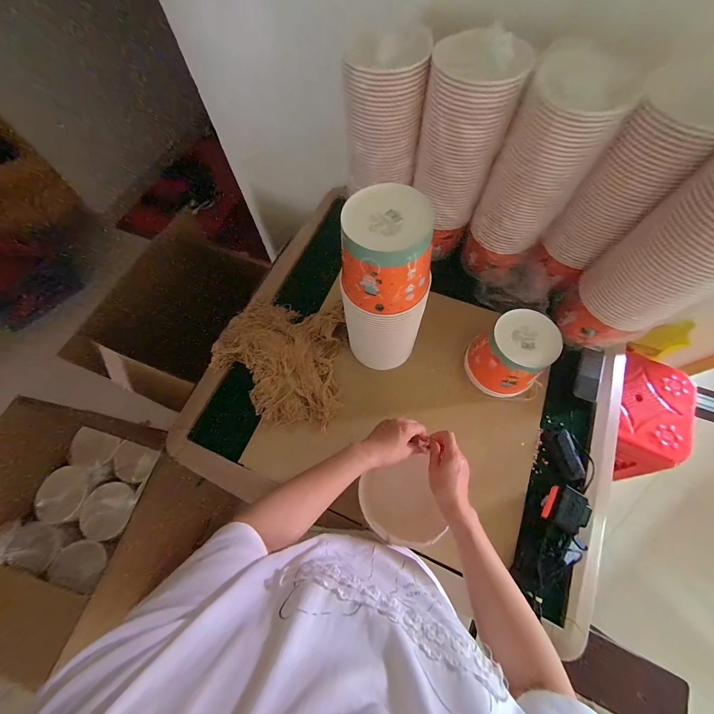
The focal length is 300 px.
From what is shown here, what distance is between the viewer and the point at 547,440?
68.0 centimetres

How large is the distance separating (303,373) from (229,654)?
1.664 feet

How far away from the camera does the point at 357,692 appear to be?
8.81 inches

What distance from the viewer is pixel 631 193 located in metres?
0.54

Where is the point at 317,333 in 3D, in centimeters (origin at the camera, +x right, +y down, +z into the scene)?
(-9.8, -5.7, 74.0)

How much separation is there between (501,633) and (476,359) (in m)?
0.48

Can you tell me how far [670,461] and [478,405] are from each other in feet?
2.01

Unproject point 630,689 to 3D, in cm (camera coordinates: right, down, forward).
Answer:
(72.8, 88.6, 80.0)

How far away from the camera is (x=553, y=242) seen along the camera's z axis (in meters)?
0.68

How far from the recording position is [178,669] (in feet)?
0.65

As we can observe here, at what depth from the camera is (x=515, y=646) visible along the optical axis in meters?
0.35

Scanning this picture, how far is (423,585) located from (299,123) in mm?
1397

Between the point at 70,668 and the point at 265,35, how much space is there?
1375 mm

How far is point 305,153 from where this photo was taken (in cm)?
118.7

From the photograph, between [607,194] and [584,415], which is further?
[584,415]

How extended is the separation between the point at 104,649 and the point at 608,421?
2.893 ft

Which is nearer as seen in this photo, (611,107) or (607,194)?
(611,107)

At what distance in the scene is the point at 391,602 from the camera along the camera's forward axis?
30.9cm

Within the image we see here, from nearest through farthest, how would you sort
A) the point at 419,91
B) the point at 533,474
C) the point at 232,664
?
1. the point at 232,664
2. the point at 419,91
3. the point at 533,474

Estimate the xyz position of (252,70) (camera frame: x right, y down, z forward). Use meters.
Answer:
(-0.330, -0.902, 0.945)

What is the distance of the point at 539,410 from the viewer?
68.0 cm

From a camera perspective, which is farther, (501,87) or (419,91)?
(419,91)

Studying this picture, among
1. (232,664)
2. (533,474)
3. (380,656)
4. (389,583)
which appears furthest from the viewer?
(533,474)
